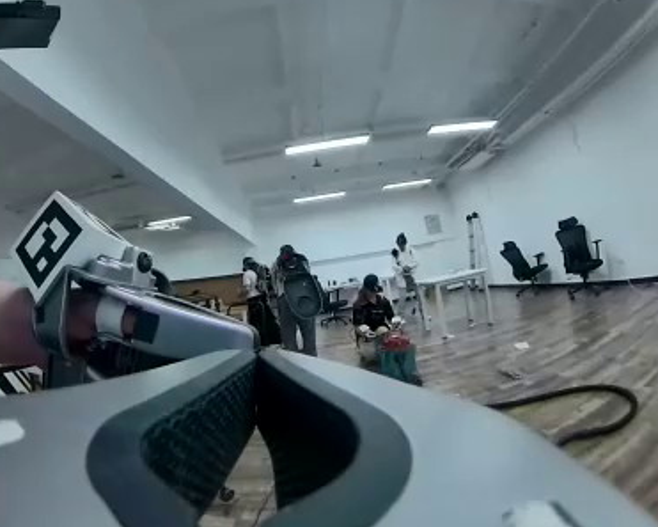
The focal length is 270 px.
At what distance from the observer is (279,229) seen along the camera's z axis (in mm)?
6118

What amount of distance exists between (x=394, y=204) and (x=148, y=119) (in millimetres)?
5418

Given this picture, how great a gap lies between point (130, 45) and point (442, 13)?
11.337 ft

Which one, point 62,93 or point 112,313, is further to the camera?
point 62,93

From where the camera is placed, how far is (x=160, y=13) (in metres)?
1.603

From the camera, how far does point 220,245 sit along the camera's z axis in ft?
19.626

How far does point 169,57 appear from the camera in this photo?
2.168m

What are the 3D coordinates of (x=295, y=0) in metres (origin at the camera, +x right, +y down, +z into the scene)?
(-0.182, -2.608, 1.966)

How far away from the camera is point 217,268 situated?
5.964 m

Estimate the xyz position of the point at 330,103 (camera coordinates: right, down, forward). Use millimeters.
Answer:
(120, -2459, 3806)

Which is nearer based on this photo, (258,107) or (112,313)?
(112,313)

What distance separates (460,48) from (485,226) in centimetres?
416.7

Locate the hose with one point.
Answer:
(598, 389)

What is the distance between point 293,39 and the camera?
247.2cm

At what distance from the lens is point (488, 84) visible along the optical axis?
3.832 meters

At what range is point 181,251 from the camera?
19.365ft

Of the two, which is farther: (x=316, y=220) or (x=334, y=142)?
(x=316, y=220)

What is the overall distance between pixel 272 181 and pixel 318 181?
106.9 cm
